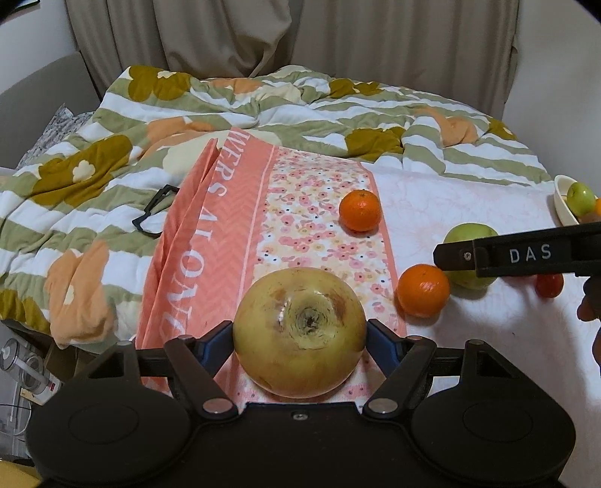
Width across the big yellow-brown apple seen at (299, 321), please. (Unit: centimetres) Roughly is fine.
6 centimetres

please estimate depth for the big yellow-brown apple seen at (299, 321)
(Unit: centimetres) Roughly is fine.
12 centimetres

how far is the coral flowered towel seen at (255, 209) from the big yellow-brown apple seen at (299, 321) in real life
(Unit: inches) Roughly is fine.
6 inches

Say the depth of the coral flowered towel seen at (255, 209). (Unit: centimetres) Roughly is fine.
25 centimetres

